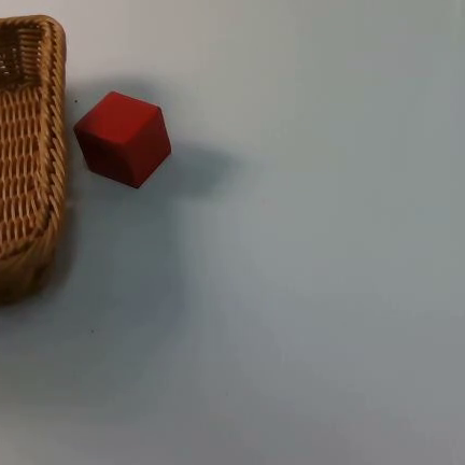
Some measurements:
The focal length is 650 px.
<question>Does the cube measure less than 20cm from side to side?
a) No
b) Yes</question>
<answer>b</answer>
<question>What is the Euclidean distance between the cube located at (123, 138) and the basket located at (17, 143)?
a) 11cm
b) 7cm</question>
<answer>a</answer>
